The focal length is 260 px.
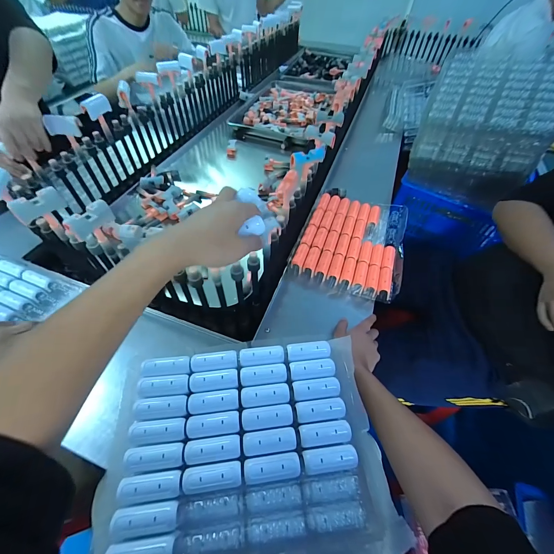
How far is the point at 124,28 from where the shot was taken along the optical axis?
4.262ft

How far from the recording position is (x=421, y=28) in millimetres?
1951

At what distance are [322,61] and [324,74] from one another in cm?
28.0

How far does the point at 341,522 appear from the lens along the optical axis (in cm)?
33.3

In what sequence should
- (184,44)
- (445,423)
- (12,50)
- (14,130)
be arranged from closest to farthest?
1. (14,130)
2. (12,50)
3. (445,423)
4. (184,44)

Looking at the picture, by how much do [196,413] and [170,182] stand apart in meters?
0.789

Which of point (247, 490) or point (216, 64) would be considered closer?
point (247, 490)

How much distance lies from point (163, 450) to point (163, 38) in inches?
75.16

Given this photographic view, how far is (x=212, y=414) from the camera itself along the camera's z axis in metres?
0.402

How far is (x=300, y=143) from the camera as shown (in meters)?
1.135

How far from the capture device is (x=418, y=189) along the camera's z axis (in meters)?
1.073

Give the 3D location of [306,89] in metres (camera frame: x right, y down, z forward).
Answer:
(0.168, -1.080, 1.521)

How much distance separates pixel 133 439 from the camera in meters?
0.371

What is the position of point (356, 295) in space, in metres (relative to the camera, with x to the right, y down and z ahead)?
(0.201, 0.046, 0.669)

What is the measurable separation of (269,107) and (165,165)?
0.672 m

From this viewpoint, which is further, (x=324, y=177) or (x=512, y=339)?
(x=324, y=177)

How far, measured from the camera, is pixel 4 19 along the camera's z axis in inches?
27.22

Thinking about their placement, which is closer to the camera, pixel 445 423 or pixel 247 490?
pixel 247 490

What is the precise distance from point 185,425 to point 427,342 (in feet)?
2.174

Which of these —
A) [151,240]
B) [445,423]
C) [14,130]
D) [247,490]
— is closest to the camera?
[151,240]

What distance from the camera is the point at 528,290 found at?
0.602m

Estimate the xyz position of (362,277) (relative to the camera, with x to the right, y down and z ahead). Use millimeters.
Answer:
(214, 2, 662)

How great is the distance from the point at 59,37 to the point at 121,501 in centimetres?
214.1
